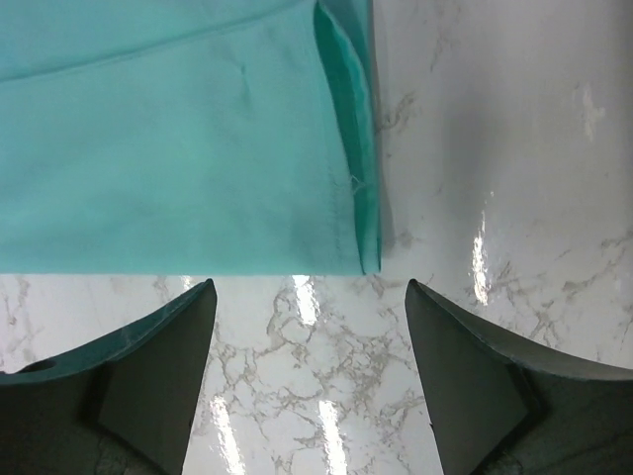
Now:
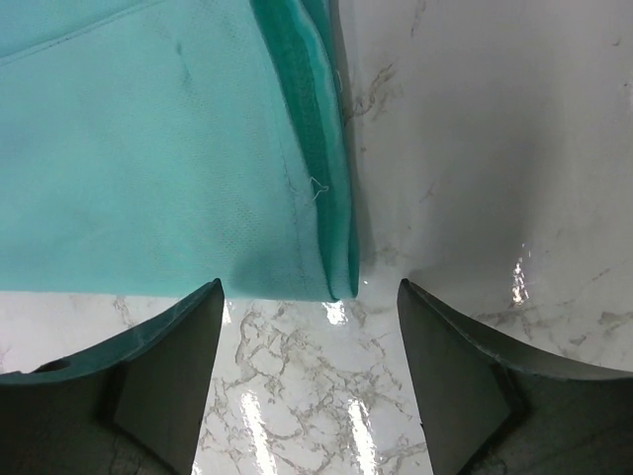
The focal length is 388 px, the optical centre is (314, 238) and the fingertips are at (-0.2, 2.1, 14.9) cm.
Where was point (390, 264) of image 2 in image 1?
[406, 247]
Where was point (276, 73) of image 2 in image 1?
[330, 93]
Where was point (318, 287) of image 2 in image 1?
[352, 264]
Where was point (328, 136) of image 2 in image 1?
[364, 144]
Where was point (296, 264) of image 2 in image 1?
[335, 246]
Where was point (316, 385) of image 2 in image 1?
[337, 350]
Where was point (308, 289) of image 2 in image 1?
[343, 266]
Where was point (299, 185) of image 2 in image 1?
[341, 182]
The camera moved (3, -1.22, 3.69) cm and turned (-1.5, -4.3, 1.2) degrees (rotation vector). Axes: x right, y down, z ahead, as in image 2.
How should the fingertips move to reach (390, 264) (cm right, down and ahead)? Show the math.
Match in image 1: (406, 247)
Lens distortion: small
With the camera's turn undone = (406, 247) rotated by (1.5, 4.3, -1.2) degrees = (437, 235)
Disparity in x = 437 - 390 = 47 px
Pixels from centre = 437 - 314 = 123 px
Depth = (focal length * move right - pixels from centre * move ahead) / disparity = (388 * 3 - 123 * 3.69) / 47 = (1164 - 453.87) / 47 = 710.13 / 47 = 15.1 cm
Right of the camera = (x - centre x) * depth / focal length = (390 - 314) * 15.1 / 388 = 3.0 cm
Down from the camera = (y - centre y) * depth / focal length = (264 - 238) * 15.1 / 388 = 1.0 cm
From the fingertips = (right, down, depth) - fingertips = (3.0, 1.0, 15.1) - (-0.2, 2.1, 14.9) = (3.2, -1.1, 0.2) cm
Between the fingers? maybe
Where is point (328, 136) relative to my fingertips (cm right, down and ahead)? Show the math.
Match in image 1: (364, 144)
Lens distortion: small
With the camera's turn undone = (364, 144) rotated by (1.5, 4.3, -1.2) degrees = (392, 131)
Disparity in x = 392 - 328 = 64 px
Pixels from centre = 392 - 314 = 78 px
Depth = (focal length * move right - pixels from centre * move ahead) / disparity = (388 * 3 - 78 * 3.69) / 64 = (1164 - 287.82) / 64 = 876.18 / 64 = 13.7 cm
Right of the camera = (x - centre x) * depth / focal length = (328 - 314) * 13.7 / 388 = 0.5 cm
Down from the camera = (y - centre y) * depth / focal length = (136 - 238) * 13.7 / 388 = -3.6 cm
From the fingertips = (right, down, depth) - fingertips = (0.5, -3.6, 13.7) - (-0.2, 2.1, 14.9) = (0.7, -5.7, -1.2) cm
Between the fingers? no
